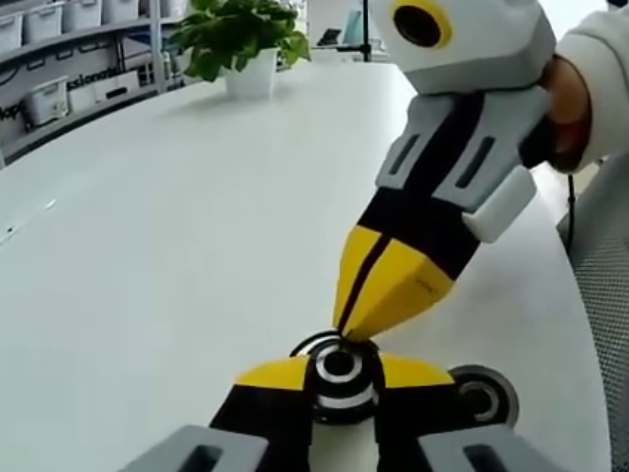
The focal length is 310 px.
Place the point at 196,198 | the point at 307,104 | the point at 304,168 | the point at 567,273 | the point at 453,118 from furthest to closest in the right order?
the point at 307,104
the point at 304,168
the point at 196,198
the point at 567,273
the point at 453,118

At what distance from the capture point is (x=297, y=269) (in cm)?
20.9

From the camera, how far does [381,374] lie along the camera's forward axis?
0.325 ft

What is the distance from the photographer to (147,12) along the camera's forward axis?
1794mm

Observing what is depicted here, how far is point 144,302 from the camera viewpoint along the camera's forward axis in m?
0.189

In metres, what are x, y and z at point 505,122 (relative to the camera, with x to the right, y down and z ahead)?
(0.076, -0.046, 0.104)

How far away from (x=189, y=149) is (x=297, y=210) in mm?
267

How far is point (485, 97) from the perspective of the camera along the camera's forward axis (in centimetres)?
11.7

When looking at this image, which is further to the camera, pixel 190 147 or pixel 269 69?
pixel 269 69

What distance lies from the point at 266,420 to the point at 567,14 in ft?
20.521

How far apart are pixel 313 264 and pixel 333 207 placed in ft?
0.253

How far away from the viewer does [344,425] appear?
11.9cm

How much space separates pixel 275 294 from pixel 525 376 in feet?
0.500

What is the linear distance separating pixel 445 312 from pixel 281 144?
1.068 feet

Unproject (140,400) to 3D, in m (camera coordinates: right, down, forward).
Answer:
(-0.094, 0.087, 0.131)

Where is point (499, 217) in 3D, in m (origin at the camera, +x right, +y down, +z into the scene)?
(0.067, -0.006, 0.100)

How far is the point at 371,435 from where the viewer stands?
0.115 metres

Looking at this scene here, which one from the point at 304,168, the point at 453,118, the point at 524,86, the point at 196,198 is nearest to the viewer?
the point at 524,86

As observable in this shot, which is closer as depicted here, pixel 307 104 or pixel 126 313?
pixel 126 313

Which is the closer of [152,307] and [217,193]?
[152,307]

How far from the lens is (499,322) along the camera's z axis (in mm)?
155

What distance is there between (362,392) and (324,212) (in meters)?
0.171

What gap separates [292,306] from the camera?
0.600 ft
